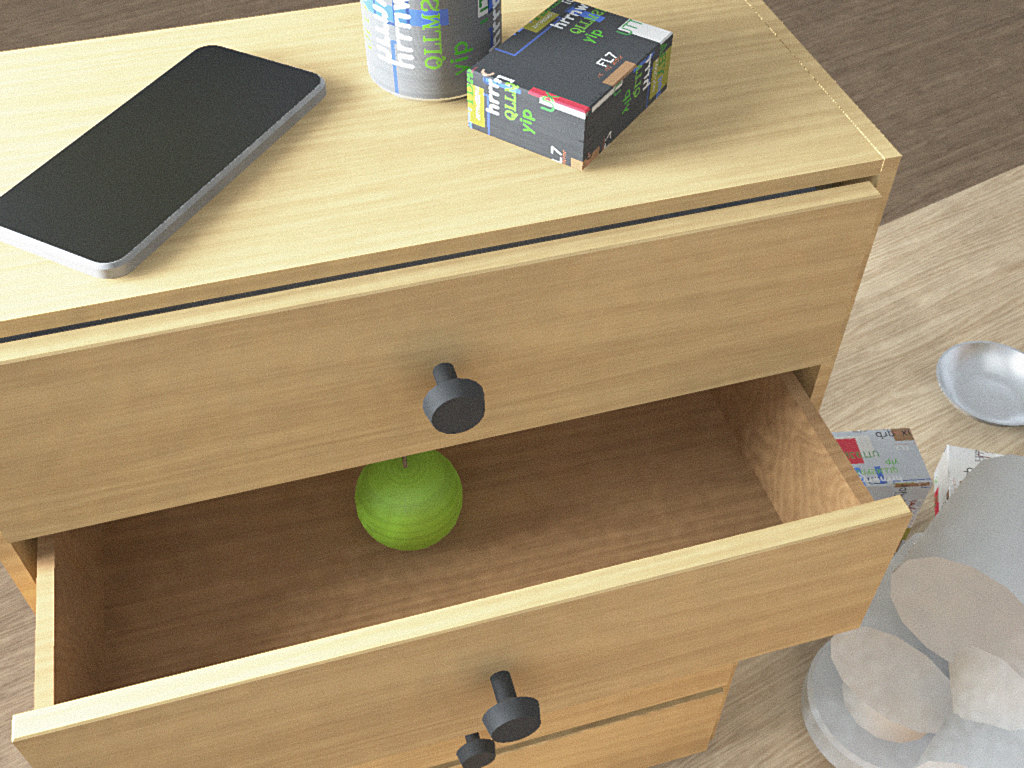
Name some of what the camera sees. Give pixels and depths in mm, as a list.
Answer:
- bowl [984,382]: 1211 mm
- box [569,81]: 464 mm

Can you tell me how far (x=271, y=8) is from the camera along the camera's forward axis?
11.468ft

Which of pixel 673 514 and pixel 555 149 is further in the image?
pixel 673 514

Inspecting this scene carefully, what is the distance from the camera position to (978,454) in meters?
1.08

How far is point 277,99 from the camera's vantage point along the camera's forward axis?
495 mm

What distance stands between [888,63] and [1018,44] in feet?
1.47

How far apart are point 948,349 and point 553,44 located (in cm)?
87.7

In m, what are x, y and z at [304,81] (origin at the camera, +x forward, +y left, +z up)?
(0.505, 0.099, 0.144)

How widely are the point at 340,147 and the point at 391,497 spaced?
0.645 ft

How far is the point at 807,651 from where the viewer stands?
0.99m

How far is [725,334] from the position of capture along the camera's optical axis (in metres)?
0.52

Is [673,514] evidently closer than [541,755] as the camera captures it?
Yes

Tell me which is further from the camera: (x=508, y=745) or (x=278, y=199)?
(x=508, y=745)

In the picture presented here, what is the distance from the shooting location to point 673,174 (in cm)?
46.9

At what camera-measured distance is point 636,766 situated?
895 mm

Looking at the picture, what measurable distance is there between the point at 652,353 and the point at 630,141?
100mm

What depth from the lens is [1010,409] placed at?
1.18m

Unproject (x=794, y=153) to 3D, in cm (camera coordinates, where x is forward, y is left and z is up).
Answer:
(48.0, -12.8, 10.4)
